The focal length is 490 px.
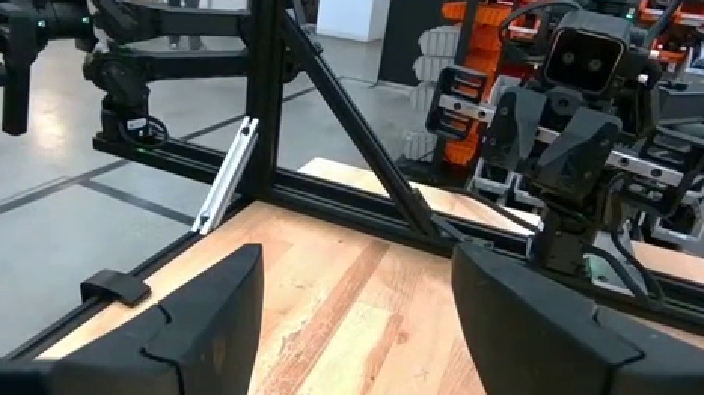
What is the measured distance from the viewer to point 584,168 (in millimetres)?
364

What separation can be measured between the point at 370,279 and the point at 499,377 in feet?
1.443

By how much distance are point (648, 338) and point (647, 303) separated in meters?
0.521

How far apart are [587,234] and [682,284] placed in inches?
6.95

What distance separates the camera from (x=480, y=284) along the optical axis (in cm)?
9.5

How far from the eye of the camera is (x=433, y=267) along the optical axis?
0.570 meters

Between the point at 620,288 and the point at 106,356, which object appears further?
the point at 620,288

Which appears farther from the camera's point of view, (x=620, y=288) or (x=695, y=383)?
(x=620, y=288)

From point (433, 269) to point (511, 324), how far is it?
0.491 meters

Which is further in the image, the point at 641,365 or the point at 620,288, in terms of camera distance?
the point at 620,288

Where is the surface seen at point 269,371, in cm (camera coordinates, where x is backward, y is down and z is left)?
(-39.5, 14.0, 6.8)

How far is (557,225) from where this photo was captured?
18.25 inches

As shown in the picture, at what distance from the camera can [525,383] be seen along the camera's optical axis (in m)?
0.081

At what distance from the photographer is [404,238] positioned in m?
0.587

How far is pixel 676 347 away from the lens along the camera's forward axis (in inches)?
2.62

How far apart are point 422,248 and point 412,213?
0.049 meters

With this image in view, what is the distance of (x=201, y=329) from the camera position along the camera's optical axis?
0.066 metres

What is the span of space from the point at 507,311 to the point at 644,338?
0.070 feet

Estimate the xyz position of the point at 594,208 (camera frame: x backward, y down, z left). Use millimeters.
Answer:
(-440, 9, -208)

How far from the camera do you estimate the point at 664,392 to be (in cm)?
5.5

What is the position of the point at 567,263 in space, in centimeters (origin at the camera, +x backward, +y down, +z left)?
(-48.6, 6.2, -20.4)
